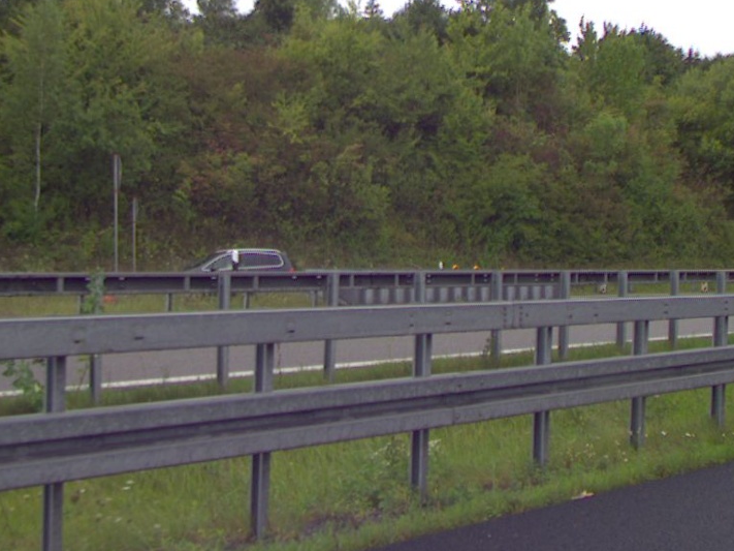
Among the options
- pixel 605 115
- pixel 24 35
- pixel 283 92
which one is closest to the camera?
pixel 24 35

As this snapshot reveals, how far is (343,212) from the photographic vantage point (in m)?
42.3

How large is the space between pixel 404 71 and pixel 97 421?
140ft

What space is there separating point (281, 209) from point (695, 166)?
105 ft

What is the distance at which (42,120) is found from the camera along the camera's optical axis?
37083 millimetres

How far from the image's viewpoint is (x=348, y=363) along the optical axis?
11.4m

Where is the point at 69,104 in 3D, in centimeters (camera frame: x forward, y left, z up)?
(3651, 1082, 596)

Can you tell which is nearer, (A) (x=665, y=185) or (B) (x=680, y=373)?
(B) (x=680, y=373)

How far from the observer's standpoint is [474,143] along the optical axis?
4889cm

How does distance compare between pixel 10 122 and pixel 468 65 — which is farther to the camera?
pixel 468 65

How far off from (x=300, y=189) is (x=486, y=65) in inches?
550

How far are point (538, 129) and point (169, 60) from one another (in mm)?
18685

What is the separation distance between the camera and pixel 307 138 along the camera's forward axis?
43017 millimetres

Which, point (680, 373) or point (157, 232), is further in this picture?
point (157, 232)

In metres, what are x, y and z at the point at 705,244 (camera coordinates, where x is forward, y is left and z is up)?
(55.18, -17.69, 1.58)

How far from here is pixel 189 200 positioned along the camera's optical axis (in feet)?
129

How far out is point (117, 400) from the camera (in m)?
8.58

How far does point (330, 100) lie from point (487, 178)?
804 cm

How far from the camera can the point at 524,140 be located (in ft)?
162

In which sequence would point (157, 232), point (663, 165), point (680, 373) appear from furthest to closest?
point (663, 165), point (157, 232), point (680, 373)

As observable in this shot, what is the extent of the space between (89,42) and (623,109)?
95.7 ft

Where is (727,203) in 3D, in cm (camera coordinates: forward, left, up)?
(6012, -2048, 400)

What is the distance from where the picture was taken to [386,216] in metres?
45.2
